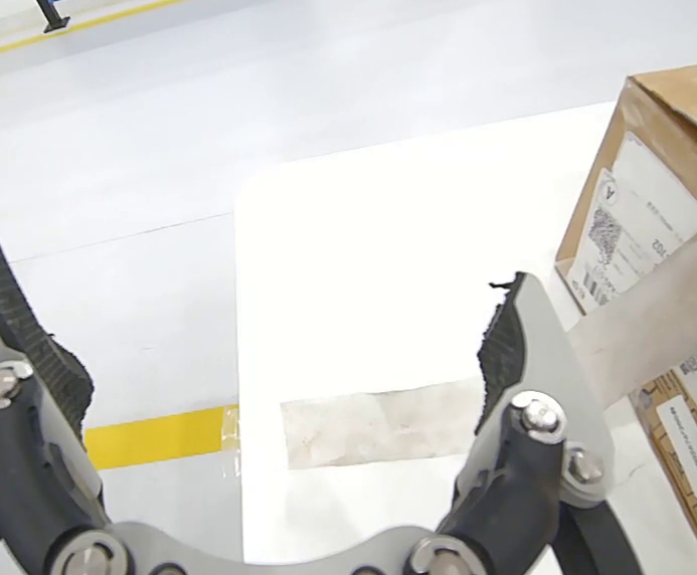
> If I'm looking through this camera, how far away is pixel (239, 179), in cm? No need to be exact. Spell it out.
one hundred forty-five centimetres
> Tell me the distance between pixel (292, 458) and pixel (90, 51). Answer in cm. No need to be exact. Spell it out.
two hundred fifty-two centimetres
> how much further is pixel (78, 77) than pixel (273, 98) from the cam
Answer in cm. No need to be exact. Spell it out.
twenty-seven centimetres
